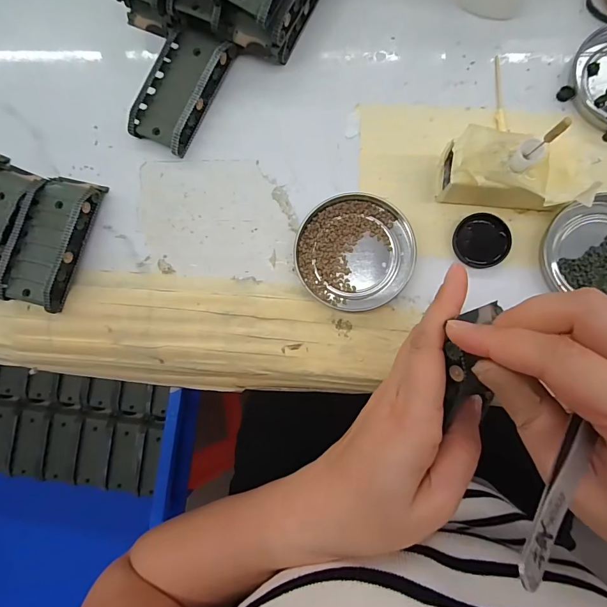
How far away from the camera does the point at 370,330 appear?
0.252 metres

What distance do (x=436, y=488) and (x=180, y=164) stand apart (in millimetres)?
268

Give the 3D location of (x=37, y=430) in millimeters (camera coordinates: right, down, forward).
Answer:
(-351, 167, 504)

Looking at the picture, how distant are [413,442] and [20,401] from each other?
55.9 cm

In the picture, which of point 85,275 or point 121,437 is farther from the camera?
point 121,437

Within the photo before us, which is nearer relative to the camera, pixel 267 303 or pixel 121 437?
pixel 267 303

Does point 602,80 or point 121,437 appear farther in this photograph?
point 121,437

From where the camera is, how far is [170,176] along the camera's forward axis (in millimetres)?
282

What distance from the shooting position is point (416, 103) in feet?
0.874

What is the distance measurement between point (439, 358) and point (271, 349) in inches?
4.58

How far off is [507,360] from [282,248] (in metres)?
0.164

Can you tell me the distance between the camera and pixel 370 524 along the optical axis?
17.7 centimetres

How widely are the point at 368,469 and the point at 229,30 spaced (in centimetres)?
30.0

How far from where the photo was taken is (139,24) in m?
0.298

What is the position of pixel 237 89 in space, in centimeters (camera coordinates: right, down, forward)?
(-4.9, -16.1, 28.0)

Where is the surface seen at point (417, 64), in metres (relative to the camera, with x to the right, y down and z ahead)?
(0.083, -0.173, 0.268)

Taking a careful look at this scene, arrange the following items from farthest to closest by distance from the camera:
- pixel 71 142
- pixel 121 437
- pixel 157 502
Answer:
pixel 121 437, pixel 157 502, pixel 71 142

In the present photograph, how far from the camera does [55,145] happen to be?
0.966ft

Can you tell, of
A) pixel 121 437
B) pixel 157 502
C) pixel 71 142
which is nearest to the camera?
pixel 71 142

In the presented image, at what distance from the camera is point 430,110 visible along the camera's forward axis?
0.265m

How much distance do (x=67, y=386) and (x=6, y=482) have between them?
0.471ft

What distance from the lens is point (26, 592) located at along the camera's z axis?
51.1 centimetres

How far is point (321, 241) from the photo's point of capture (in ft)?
0.848
